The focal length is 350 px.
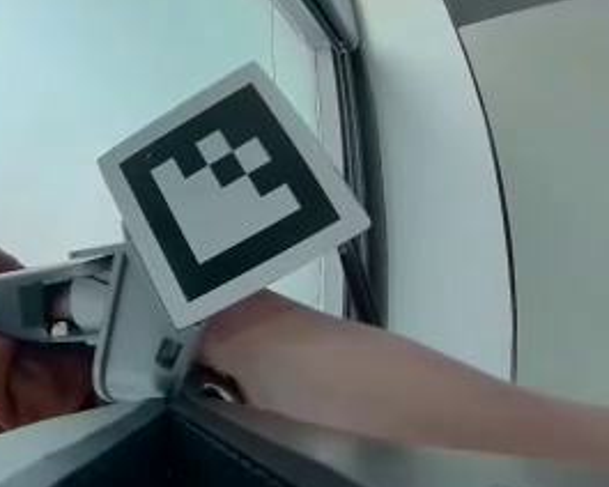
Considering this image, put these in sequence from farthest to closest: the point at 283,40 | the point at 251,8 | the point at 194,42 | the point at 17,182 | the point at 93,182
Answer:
the point at 283,40 > the point at 251,8 > the point at 194,42 > the point at 93,182 > the point at 17,182

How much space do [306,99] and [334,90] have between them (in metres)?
0.071

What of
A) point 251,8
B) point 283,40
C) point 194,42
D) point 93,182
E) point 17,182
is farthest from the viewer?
point 283,40

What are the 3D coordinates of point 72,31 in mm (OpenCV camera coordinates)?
(-228, -237, 278)

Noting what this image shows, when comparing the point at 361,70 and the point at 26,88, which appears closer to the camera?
the point at 26,88

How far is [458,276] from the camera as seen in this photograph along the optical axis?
749 mm

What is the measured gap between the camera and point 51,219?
0.238 m

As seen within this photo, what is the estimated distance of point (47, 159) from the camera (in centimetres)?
24.0

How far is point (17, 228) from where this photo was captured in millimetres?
207

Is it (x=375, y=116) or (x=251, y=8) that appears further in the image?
(x=375, y=116)

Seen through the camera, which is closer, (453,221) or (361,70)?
(453,221)

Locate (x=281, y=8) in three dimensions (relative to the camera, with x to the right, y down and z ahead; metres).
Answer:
(-0.016, -0.554, 0.754)

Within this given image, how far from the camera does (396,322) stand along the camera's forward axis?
0.775 m

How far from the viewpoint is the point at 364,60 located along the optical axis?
96.4 cm

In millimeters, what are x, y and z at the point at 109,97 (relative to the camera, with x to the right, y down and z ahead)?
(-199, -163, 316)

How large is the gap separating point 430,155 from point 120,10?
0.708 meters

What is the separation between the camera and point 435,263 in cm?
77.6

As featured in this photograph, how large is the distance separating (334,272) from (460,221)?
0.288 m

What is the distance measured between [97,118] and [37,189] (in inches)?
4.39

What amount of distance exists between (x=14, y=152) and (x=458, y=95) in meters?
0.914

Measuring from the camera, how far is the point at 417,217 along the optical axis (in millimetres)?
815

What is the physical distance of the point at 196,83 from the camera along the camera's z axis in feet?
1.551

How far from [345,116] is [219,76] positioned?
41.0 cm
